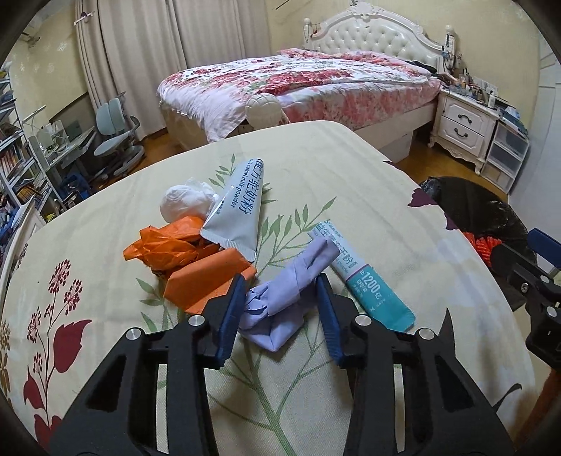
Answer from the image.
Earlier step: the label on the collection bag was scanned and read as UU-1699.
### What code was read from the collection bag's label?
UU-1699

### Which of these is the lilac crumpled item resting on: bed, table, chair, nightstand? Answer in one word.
Table

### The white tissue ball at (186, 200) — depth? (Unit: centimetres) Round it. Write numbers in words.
Sixteen centimetres.

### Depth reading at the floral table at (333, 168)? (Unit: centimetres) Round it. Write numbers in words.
Twenty-three centimetres.

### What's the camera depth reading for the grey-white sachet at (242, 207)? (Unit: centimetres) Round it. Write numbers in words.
Sixteen centimetres.

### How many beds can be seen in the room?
There is one bed.

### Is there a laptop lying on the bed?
No, there isn't.

